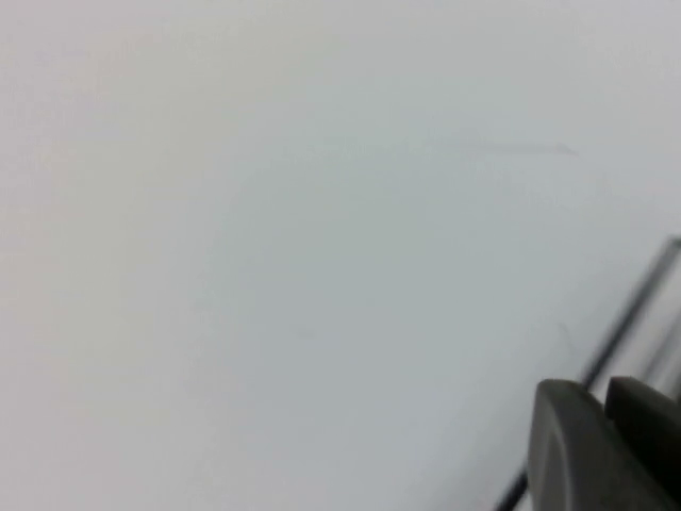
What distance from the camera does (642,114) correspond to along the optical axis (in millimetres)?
473

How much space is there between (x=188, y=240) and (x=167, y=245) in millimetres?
12

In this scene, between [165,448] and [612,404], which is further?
[165,448]

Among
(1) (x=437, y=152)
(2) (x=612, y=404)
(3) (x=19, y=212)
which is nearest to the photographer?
(2) (x=612, y=404)

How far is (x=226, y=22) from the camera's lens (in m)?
0.36

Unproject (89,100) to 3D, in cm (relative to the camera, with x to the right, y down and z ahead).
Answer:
(-12.9, -8.6, 33.8)

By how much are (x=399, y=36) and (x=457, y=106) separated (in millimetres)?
59

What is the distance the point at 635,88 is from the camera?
0.47m

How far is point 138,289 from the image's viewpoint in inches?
13.75

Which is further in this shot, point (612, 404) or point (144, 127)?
point (144, 127)

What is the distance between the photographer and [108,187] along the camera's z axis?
34.2cm

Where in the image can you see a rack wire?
(628, 309)

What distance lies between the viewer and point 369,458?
0.43m

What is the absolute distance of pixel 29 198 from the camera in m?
0.33

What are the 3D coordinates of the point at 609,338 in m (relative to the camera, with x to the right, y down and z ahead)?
(0.202, 0.055, 0.481)

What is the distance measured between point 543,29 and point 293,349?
0.27 m

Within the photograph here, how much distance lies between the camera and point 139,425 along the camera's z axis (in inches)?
14.17

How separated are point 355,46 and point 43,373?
10.10 inches
